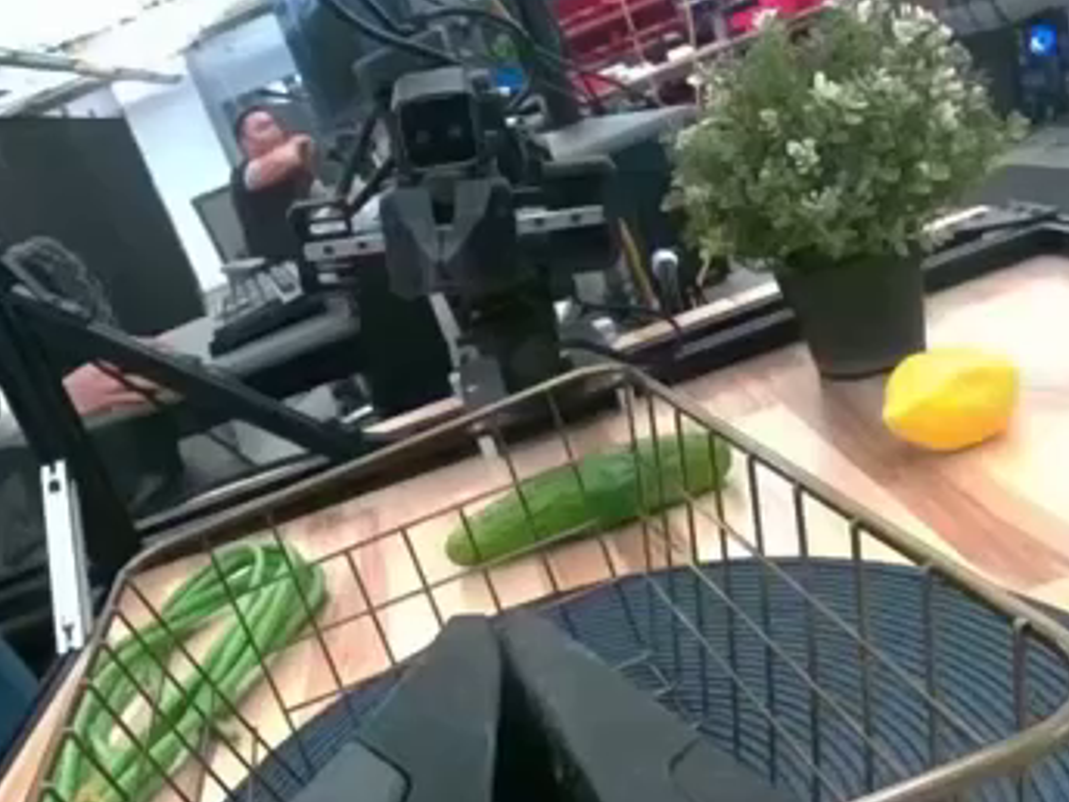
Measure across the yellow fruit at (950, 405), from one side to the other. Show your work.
Actual span: about 4.9 cm
Opposite edges: (950, 349), (950, 449)
Span in pixels = 449 - 349 = 100 px
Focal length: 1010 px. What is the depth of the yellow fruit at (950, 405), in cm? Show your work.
Distance = focal length * actual span / span in pixels = 1010 * 4.9 / 100 = 49.5 cm
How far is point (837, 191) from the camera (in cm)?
53.6
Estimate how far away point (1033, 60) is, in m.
4.093
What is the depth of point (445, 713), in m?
0.079
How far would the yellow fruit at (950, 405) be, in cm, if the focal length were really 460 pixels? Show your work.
Distance = focal length * actual span / span in pixels = 460 * 4.9 / 100 = 22.5 cm
